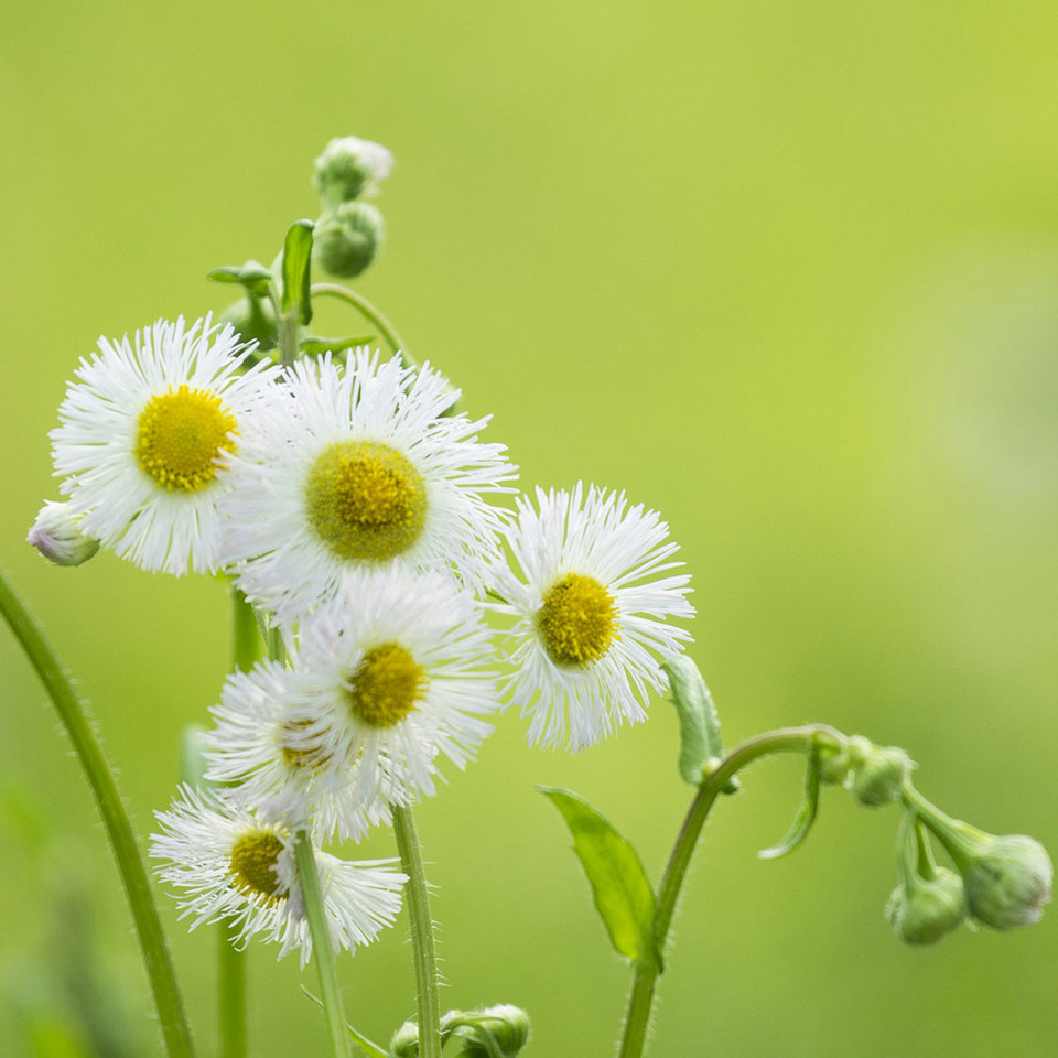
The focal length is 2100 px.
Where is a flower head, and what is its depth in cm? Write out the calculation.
Position in the image: (359, 484)
Endpoints: (225, 535), (498, 444)
Apparent size = sqrt((498 - 225)^2 + (535 - 444)^2) = 288 px
Physical size: about 2.2 cm
Distance from the camera = focal length * physical size / apparent size = 2100 * 2.2 / 288 = 16.0 cm
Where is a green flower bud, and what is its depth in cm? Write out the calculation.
Position in the image: (922, 889)
Endpoints: (908, 810), (932, 943)
Apparent size = sqrt((932 - 908)^2 + (943 - 810)^2) = 135 px
Physical size: about 1.1 cm
Distance from the camera = focal length * physical size / apparent size = 2100 * 1.1 / 135 = 17.1 cm
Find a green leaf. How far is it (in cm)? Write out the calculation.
Position in the image: (612, 876)
Endpoints: (568, 790), (658, 967)
Apparent size = sqrt((658 - 568)^2 + (967 - 790)^2) = 199 px
Physical size: about 1.6 cm
Distance from the camera = focal length * physical size / apparent size = 2100 * 1.6 / 199 = 16.9 cm
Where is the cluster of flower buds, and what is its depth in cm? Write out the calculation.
Position in the image: (970, 850)
Endpoints: (831, 751), (1029, 925)
Apparent size = sqrt((1029 - 831)^2 + (925 - 751)^2) = 264 px
Physical size: about 2.1 cm
Distance from the camera = focal length * physical size / apparent size = 2100 * 2.1 / 264 = 16.7 cm
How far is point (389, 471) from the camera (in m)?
0.16
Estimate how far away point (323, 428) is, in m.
0.16
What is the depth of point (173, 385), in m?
0.16
